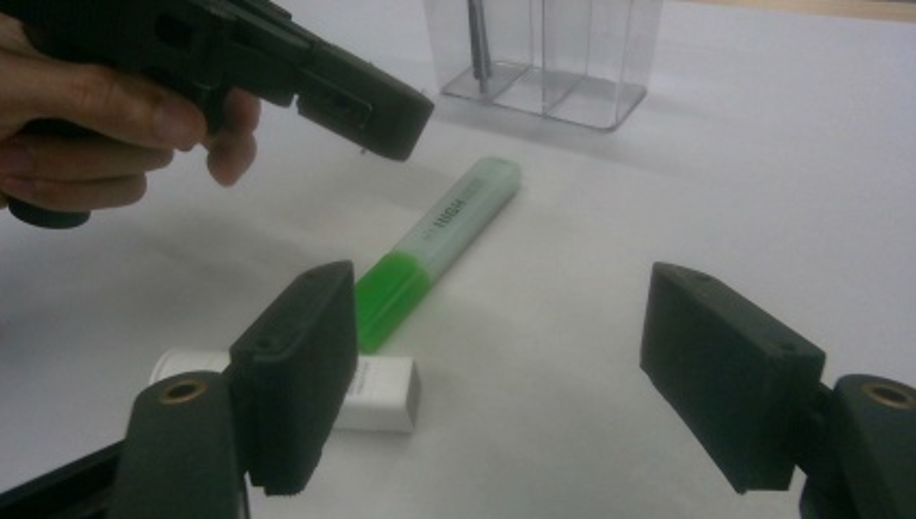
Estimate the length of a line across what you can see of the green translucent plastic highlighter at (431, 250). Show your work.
True size ≈ 2.3 cm
Endpoints: (410, 232), (449, 266)
Apparent size = sqrt((449 - 410)^2 + (266 - 232)^2) = 52 px
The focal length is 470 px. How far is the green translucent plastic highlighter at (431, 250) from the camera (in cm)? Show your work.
Distance = focal length * true size / apparent size = 470 * 2.3 / 52 = 20.8 cm
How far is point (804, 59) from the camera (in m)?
0.30
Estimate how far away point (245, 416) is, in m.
0.07
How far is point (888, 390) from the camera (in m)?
0.06
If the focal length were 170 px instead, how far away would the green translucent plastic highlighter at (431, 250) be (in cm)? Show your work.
Distance = focal length * true size / apparent size = 170 * 2.3 / 52 = 7.5 cm
